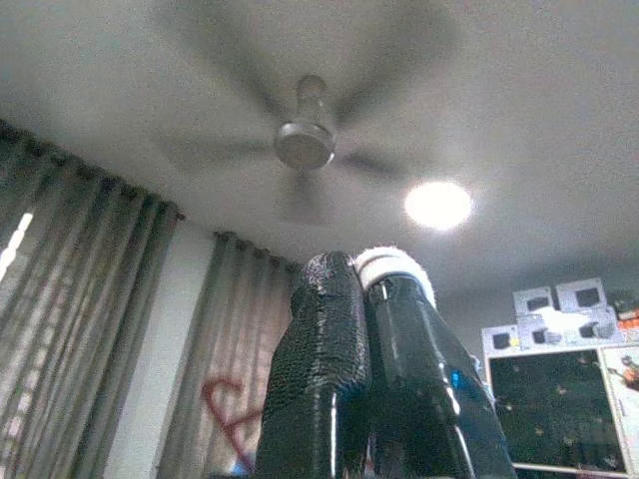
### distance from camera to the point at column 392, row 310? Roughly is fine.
~7 centimetres.

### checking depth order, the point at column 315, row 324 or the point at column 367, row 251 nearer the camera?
The point at column 315, row 324.

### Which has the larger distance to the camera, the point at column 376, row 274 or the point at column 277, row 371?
The point at column 376, row 274.

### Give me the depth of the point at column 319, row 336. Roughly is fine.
~6 centimetres.

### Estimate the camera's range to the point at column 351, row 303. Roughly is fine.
~7 centimetres.

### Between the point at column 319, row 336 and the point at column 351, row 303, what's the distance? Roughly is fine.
~1 centimetre.

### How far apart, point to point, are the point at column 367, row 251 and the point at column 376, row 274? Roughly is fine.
~1 centimetre.

